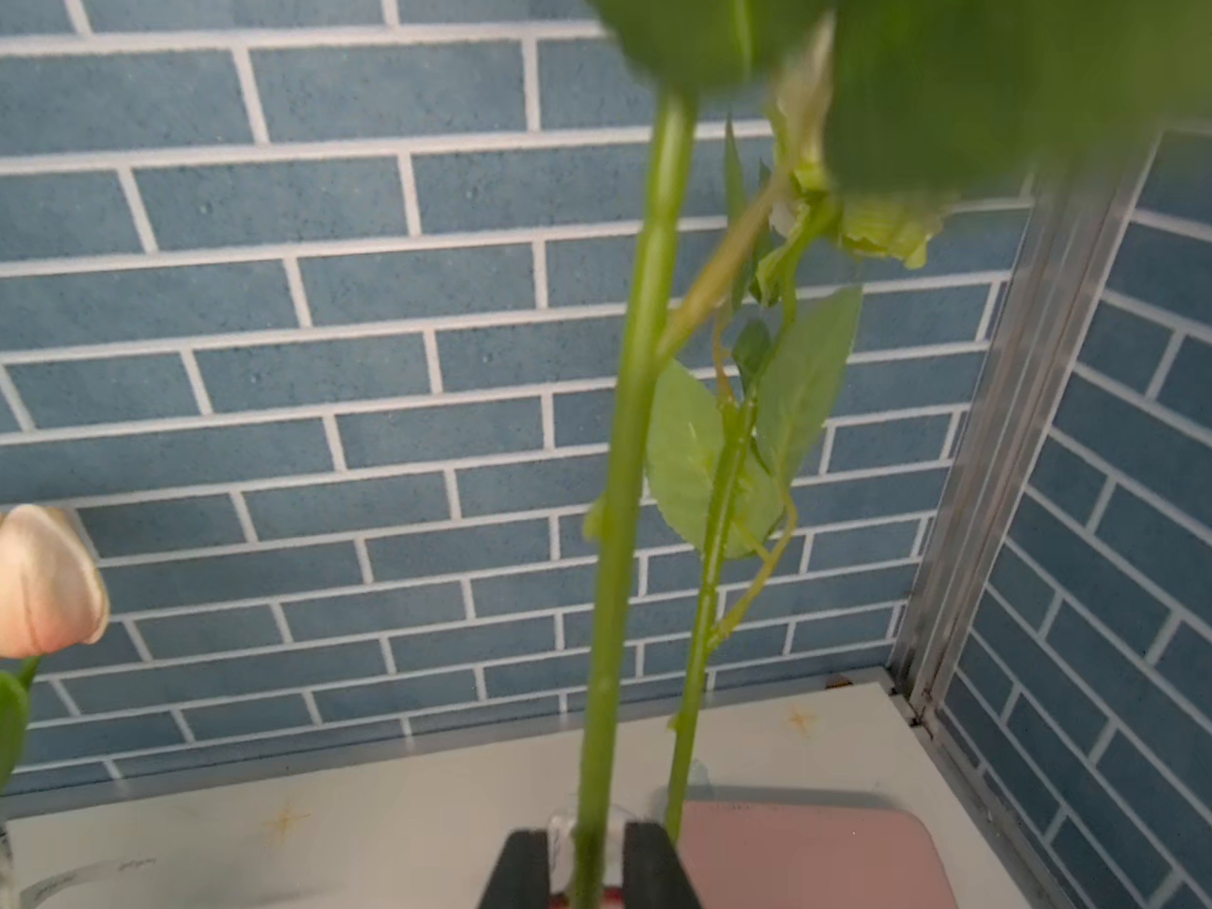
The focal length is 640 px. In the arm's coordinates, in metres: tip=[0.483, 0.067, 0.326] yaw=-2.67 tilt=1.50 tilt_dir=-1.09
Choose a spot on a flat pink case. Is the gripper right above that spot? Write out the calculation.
Flat pink case: at (821, 871)
Spot straight below the gripper: (573, 855)
Gap right in the picture: about 0.137 m
Gap up in the picture: about 0.168 m, after correcting for the viewing angle (in raw pixels, the point is below the landing spot)
Picture right, in the arm's axes = (cos(yaw), sin(yaw)) = (cos(-2.67), sin(-2.67)) = (-0.891, -0.454)
Picture up, in the arm's axes = (-sin(yaw), cos(yaw)) = (0.454, -0.891)
Move = gap right * picture right + gap up * picture up = 0.137 * (-0.891, -0.454) + 0.168 * (0.454, -0.891) = (-0.046, -0.212) m
New position = tip + move = (0.483, 0.067) + (-0.046, -0.212) = (0.437, -0.145) m
Distance to move = sqrt((-0.046)^2 + (-0.212)^2) = 0.217 m
Lined up (within 0.02 m)? 0.217 >= 0.02, so no
